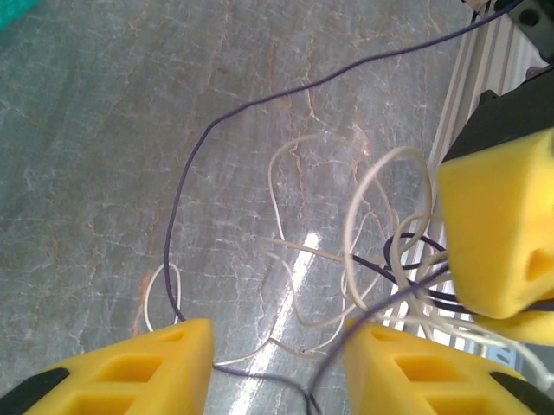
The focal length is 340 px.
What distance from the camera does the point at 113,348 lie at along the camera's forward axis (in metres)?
0.07

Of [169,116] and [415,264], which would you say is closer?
[169,116]

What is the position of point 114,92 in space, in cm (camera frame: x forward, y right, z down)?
(24.5, -11.5, -8.4)

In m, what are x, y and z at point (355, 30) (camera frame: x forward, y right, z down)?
(0.373, 0.091, -0.196)

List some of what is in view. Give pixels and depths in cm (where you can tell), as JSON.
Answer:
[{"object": "grey marbled tabletop", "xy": [86, 173], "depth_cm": 22.5}, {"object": "thin whitish cables", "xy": [348, 233]}]

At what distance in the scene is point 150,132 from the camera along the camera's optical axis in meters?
0.25

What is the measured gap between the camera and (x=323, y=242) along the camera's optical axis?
0.946 ft

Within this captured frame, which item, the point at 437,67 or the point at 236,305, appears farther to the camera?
the point at 437,67

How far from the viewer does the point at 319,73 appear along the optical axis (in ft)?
1.10

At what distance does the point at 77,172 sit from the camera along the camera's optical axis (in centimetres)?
22.2

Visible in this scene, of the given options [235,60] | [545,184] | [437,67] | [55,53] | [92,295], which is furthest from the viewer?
[437,67]

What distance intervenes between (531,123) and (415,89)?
364 mm

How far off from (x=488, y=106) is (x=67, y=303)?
0.754ft

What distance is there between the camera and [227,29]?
0.30 meters

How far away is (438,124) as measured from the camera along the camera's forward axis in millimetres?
393

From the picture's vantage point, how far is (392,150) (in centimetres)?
34.6

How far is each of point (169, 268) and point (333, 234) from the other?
5.50 inches

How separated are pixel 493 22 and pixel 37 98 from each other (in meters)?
0.60
